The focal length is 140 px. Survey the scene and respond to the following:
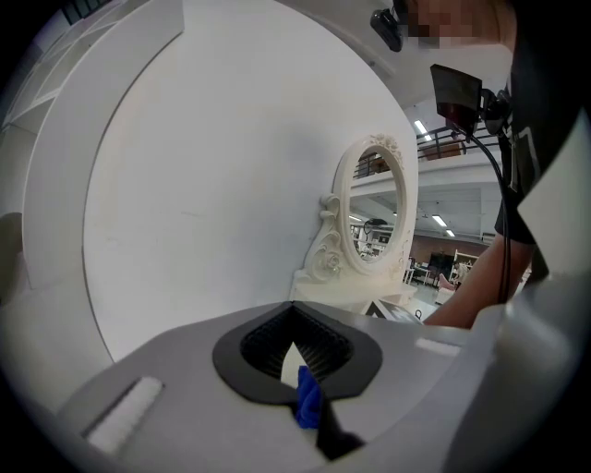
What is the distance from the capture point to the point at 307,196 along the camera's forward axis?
48.4 cm

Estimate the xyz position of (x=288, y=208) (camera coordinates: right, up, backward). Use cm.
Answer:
(-1.3, 8.8, -46.4)

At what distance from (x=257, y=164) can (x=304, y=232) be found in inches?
10.87

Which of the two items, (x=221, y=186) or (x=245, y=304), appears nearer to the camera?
(x=221, y=186)

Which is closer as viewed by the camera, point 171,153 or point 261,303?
point 171,153

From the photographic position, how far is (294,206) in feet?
1.54

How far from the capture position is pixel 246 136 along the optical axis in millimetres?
381

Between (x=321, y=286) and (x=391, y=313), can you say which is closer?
(x=391, y=313)

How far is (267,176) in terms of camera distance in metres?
0.42

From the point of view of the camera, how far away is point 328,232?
48.6 cm

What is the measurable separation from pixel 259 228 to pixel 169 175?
326 mm

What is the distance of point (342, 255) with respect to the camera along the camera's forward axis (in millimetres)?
526

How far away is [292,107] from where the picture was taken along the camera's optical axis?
41.7cm

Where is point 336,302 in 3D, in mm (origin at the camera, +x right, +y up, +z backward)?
(128, -198, -371)

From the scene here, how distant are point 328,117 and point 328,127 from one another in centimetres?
5.4

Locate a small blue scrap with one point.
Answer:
(310, 405)

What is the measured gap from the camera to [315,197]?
0.49 metres

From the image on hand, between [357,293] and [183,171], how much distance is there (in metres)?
0.71
